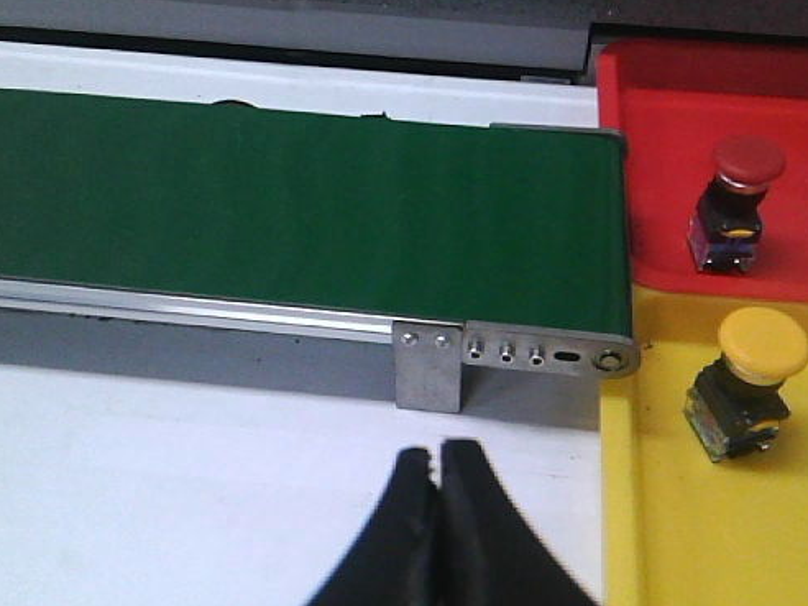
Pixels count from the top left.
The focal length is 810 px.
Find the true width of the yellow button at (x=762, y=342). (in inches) 1.4 inches
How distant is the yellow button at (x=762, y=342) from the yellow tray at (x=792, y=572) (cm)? 10.3 centimeters
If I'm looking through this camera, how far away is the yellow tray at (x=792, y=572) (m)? 0.357 meters
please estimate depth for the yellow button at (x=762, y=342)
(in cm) 34.9 centimeters
